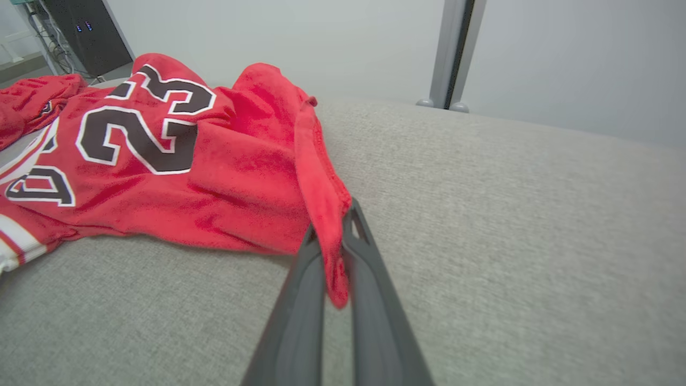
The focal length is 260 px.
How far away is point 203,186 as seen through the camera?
16.1 centimetres

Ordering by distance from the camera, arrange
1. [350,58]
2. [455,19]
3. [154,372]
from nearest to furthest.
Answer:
[154,372], [455,19], [350,58]

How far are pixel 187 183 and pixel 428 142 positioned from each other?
191 millimetres

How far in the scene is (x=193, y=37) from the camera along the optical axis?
704mm

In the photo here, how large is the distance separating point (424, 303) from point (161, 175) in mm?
183

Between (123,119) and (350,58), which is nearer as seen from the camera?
(123,119)

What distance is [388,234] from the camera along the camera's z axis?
15.8cm

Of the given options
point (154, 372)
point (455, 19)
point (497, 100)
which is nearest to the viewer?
point (154, 372)

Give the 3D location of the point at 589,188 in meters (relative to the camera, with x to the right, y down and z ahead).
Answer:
(0.180, -0.001, 0.183)

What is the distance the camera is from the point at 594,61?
1.315 feet

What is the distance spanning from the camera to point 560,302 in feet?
0.408

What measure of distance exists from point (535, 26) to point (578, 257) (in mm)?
441

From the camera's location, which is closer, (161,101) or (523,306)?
(523,306)

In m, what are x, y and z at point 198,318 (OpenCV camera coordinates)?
(-0.072, 0.064, 0.129)

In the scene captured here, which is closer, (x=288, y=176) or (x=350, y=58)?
(x=288, y=176)

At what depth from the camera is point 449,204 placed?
173 mm

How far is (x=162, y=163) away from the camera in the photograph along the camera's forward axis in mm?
179

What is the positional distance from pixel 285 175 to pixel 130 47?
1057 mm

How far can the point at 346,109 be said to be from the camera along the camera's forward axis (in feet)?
0.975

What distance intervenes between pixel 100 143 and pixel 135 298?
0.103m

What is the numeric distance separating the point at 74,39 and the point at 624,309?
226.6 centimetres

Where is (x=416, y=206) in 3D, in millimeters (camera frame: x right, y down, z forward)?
(49, 11, 173)

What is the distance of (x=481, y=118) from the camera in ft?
0.902
